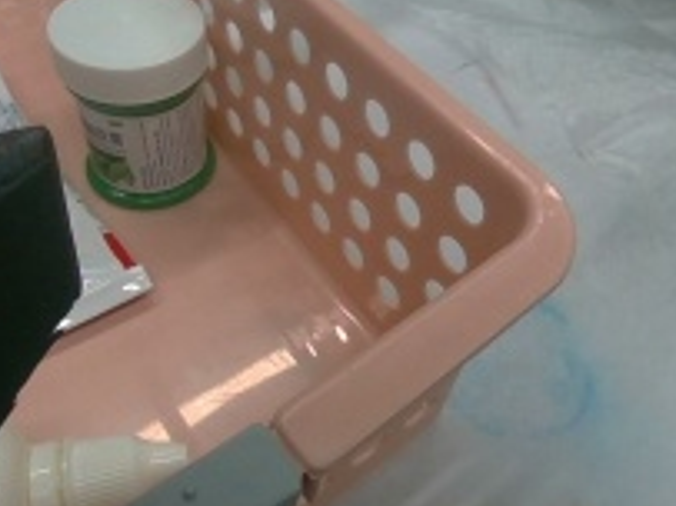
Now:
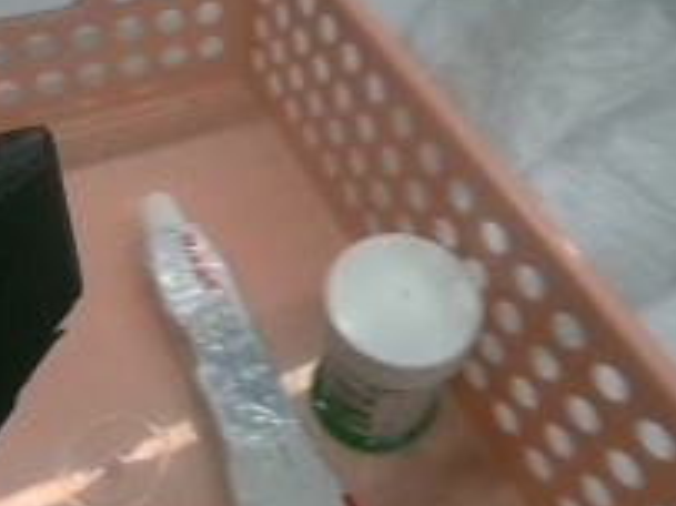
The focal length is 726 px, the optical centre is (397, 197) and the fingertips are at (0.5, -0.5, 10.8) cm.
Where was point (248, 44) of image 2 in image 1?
out of view
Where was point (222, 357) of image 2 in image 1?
out of view
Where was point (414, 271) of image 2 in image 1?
[139, 4]
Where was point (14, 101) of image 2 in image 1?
out of view
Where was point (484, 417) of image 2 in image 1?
[250, 164]
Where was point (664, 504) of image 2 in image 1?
[385, 172]
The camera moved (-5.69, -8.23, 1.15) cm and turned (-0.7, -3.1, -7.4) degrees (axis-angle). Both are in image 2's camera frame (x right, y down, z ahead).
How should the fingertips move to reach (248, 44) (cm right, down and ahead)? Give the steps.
Same point in image 1: out of view, so can't triangulate
Estimated depth: about 28.4 cm
Right of the camera = (x - centre x) * depth / focal length = (248 - 397) * 28.4 / 726 = -5.8 cm
Down from the camera = (y - centre y) * depth / focal length = (44 - 197) * 28.4 / 726 = -6.0 cm
Offset = (right, down, depth) - fingertips = (-5.8, -6.0, 28.4) - (0.5, -0.5, 10.8) = (-6.3, -5.5, 17.6) cm
Between the fingers? no
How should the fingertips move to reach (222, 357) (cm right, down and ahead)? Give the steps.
Same point in image 1: out of view, so can't triangulate
Estimated depth: about 20.5 cm
Right of the camera = (x - centre x) * depth / focal length = (222 - 397) * 20.5 / 726 = -4.9 cm
Down from the camera = (y - centre y) * depth / focal length = (357 - 197) * 20.5 / 726 = 4.5 cm
Offset = (right, down, depth) - fingertips = (-4.9, 4.5, 20.5) - (0.5, -0.5, 10.8) = (-5.4, 5.0, 9.7) cm
Between the fingers? no
